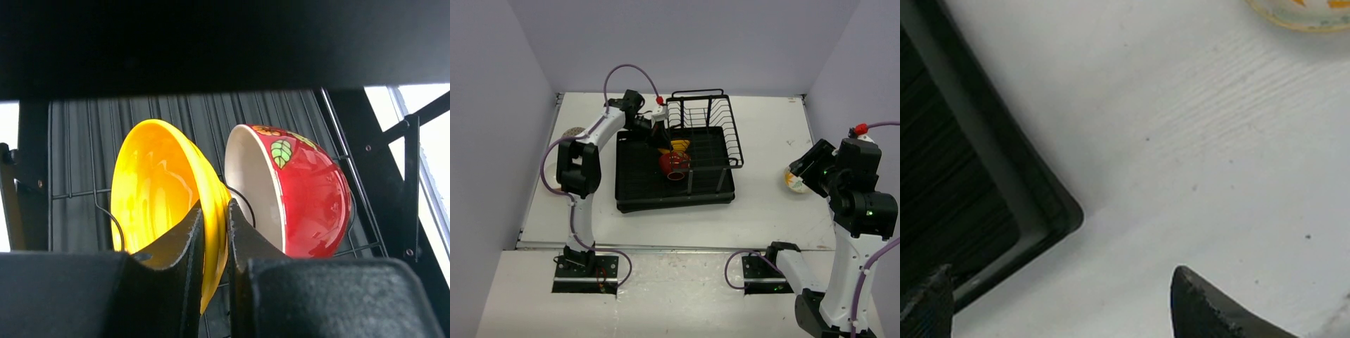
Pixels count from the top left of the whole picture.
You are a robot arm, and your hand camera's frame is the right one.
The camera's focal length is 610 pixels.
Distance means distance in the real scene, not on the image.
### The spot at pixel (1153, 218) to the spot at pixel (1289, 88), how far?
Going straight from the spot at pixel (1153, 218) to the spot at pixel (1289, 88) covers 14 centimeters.

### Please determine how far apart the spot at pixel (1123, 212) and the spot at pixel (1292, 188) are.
The distance of the spot at pixel (1123, 212) from the spot at pixel (1292, 188) is about 13 centimeters.

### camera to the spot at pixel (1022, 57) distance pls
The camera is separated from the spot at pixel (1022, 57) by 51 centimeters.

